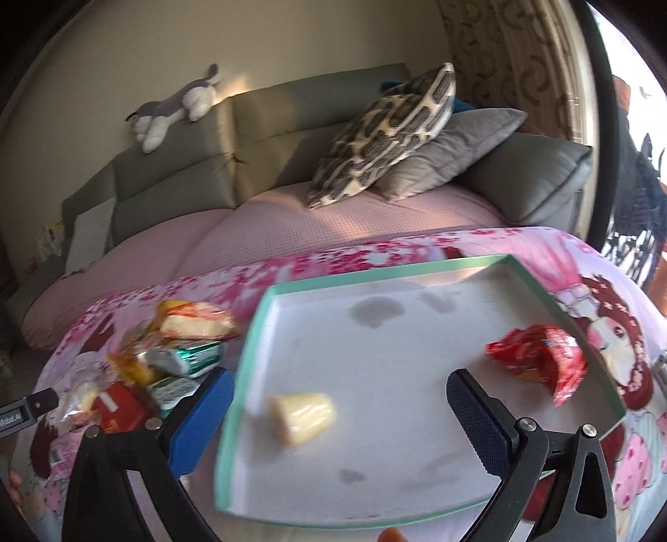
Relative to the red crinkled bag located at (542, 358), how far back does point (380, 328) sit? 10.9 cm
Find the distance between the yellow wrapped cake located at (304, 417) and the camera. 14.7 cm
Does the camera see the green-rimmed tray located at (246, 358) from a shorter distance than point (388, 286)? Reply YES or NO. YES
